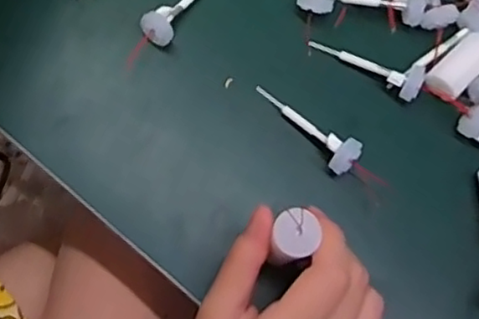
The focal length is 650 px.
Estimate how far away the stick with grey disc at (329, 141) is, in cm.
36.5
